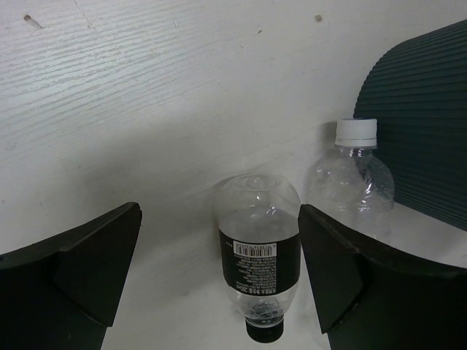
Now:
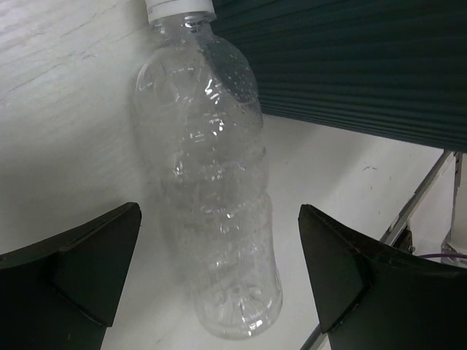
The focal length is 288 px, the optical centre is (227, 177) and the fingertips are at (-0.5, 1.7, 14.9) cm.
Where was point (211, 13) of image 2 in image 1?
[375, 146]
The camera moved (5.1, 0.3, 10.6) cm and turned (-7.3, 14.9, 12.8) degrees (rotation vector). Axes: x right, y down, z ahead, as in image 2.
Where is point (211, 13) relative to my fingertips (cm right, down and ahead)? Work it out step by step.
In image 1: (375, 146)
Lens distortion: small
Without the rotation = (375, 146) rotated by (7.3, -14.9, -12.8) degrees = (279, 90)
Disparity in y = 90 - 13 = 77 px
Pixels from centre = 90 - 177 = -87 px
Depth = (focal length * move down - pixels from centre * move ahead) / disparity = (288 * 0.3 - (-87) * 10.6) / 77 = (86.4 - (-922.2)) / 77 = 1008.6 / 77 = 13.1 cm
Right of the camera = (x - centre x) * depth / focal length = (211 - 227) * 13.1 / 288 = -0.7 cm
Down from the camera = (y - centre y) * depth / focal length = (13 - 177) * 13.1 / 288 = -7.5 cm
From the fingertips = (right, down, depth) - fingertips = (-0.7, -7.5, 13.1) - (-0.5, 1.7, 14.9) = (-0.2, -9.2, -1.8) cm
If I closed now, would that point be between the fingertips? no
